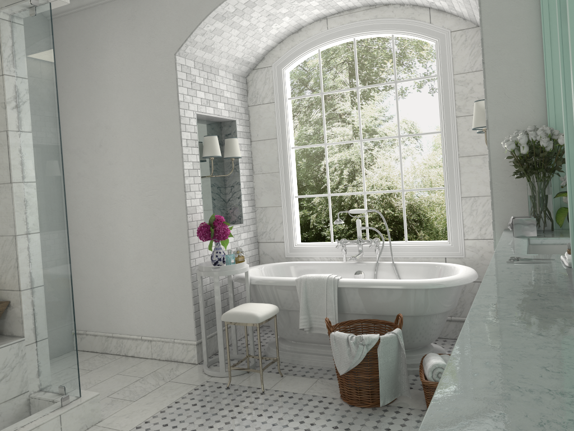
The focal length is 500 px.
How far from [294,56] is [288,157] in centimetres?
105

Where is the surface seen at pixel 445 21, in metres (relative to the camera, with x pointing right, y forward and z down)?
(1.44, 4.51, -1.58)

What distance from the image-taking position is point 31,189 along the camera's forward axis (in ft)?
10.2

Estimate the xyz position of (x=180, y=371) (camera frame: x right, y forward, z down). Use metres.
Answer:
(-0.91, 4.28, 1.52)

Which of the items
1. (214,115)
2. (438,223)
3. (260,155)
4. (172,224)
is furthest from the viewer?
(438,223)

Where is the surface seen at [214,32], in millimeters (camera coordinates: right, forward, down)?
(-647, 4460, -1451)

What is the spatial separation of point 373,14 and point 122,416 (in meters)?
4.06

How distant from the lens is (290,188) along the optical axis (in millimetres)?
5273

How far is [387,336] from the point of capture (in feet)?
10.8

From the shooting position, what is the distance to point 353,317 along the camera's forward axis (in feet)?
13.1

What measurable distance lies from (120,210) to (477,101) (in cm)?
328

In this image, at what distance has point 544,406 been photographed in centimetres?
80

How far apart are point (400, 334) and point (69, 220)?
3482mm

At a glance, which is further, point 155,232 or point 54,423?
point 155,232

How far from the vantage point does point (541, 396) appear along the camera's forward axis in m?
0.84

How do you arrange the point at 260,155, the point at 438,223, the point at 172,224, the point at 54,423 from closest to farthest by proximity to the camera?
the point at 54,423, the point at 172,224, the point at 260,155, the point at 438,223

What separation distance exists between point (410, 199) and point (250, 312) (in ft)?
21.9

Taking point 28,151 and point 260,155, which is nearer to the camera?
point 28,151

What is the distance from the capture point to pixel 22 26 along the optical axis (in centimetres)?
313

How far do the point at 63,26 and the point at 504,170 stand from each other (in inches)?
170

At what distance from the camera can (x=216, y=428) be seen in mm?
3199

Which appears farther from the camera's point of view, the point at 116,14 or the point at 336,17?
the point at 336,17

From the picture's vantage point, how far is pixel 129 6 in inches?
180
